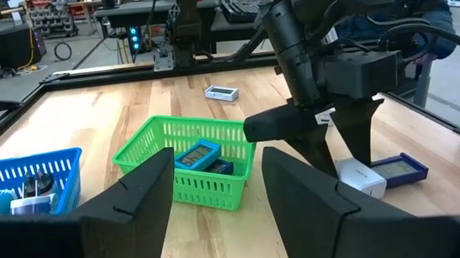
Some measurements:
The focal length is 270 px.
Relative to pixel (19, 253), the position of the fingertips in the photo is higher.
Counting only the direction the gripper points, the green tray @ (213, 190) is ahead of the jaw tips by 134 millimetres.
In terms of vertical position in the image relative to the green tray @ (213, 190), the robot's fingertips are further up.
